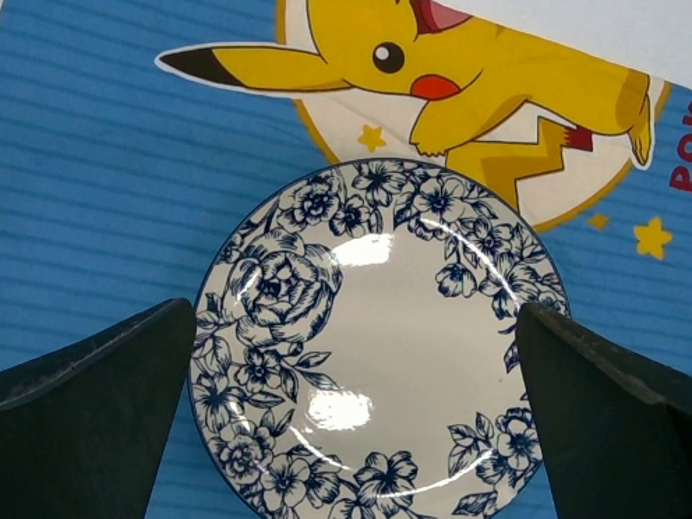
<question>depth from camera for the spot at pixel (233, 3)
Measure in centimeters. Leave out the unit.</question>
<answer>30.9</answer>
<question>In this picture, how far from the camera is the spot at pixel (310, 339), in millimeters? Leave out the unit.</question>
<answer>304</answer>
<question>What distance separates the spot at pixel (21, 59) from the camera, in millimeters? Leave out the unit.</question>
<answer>291</answer>
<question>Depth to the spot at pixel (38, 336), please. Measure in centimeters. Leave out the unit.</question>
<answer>29.0</answer>
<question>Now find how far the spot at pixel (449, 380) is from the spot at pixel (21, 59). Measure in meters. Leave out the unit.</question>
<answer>0.290</answer>
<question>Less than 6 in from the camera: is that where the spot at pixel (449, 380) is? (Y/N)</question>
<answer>N</answer>
